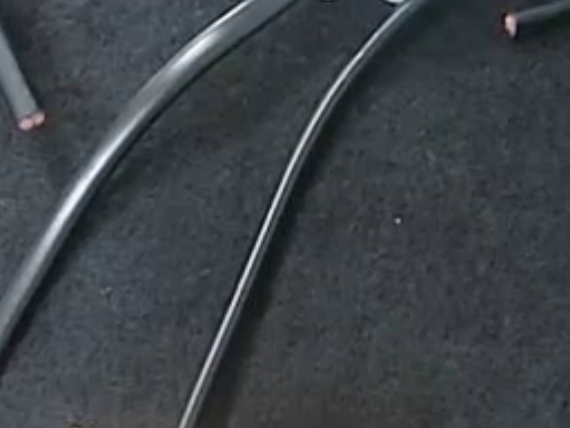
How far does the spot at pixel (x=34, y=154) lie from the point of view of this shot?
0.162 metres
how far is it the spot at pixel (x=34, y=154) to the spot at pixel (x=562, y=92)
0.081 metres
Taking depth into account, what's the distance between the spot at pixel (x=152, y=362) and the spot at pixel (x=105, y=420)?
0.011 metres
Please tell me the depth of the spot at pixel (x=328, y=415) as seen from the camera.
0.151 metres
Between the spot at pixel (x=524, y=253) and the spot at pixel (x=339, y=141), what's the distance?
0.032 metres
depth from camera for the spot at pixel (x=339, y=141)
0.162 metres
